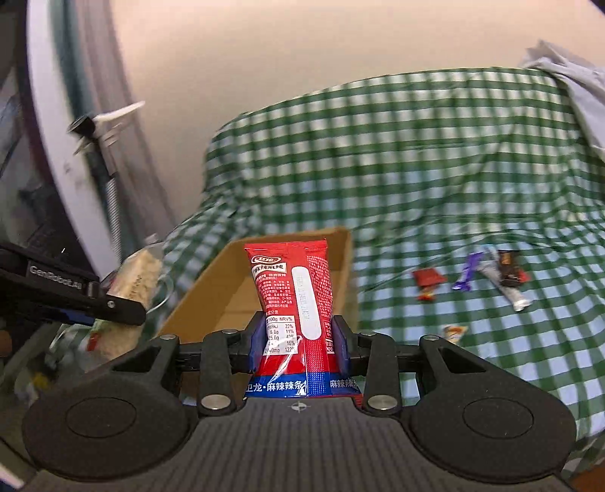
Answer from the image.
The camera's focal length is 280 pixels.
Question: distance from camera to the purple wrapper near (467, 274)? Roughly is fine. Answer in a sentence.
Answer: The camera is separated from the purple wrapper near (467, 274) by 49 centimetres.

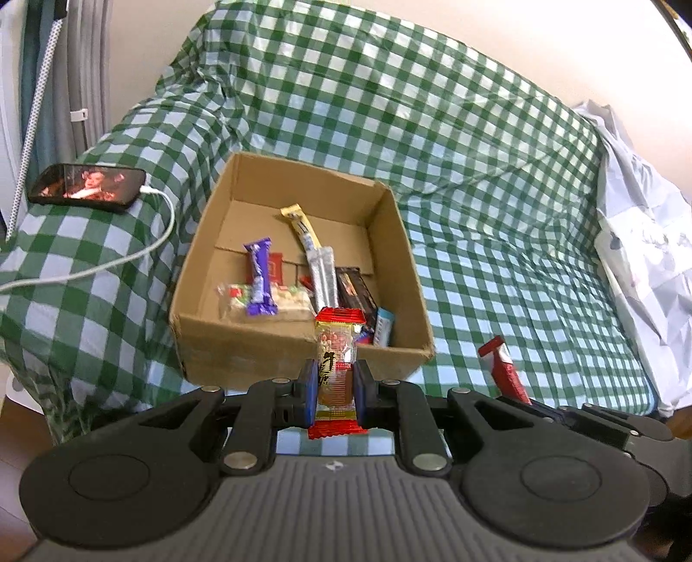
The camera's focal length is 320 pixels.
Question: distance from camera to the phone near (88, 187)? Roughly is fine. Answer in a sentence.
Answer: The camera is separated from the phone near (88, 187) by 28 centimetres.

